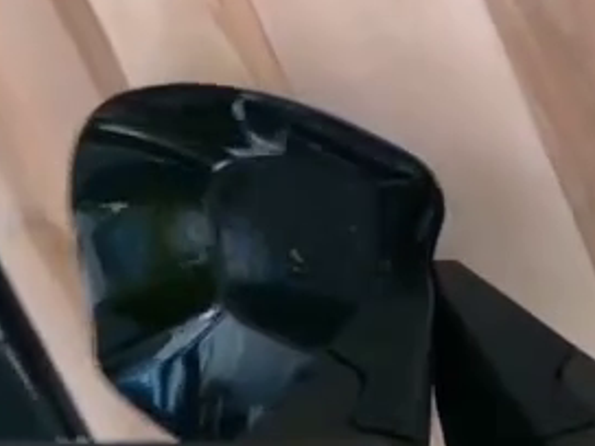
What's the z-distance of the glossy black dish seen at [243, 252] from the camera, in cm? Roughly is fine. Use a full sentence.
Measured from the camera, the glossy black dish seen at [243, 252] is 13 centimetres away.
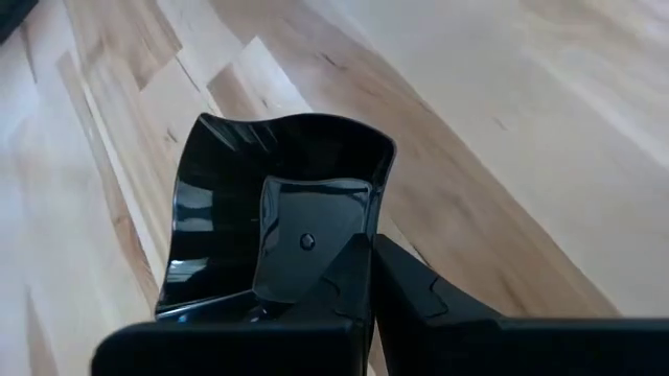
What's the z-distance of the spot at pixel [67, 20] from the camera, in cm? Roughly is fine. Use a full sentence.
Measured from the camera, the spot at pixel [67, 20] is 28 centimetres away.
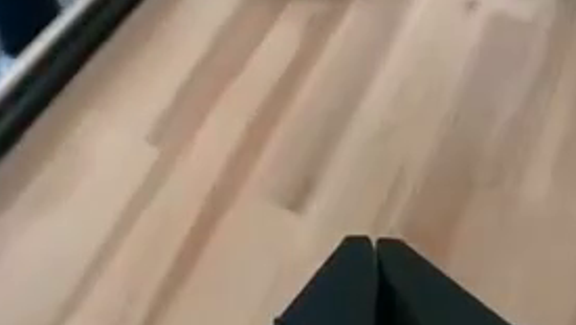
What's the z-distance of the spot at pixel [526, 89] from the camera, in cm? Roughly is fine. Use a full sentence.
Measured from the camera, the spot at pixel [526, 89] is 49 centimetres away.
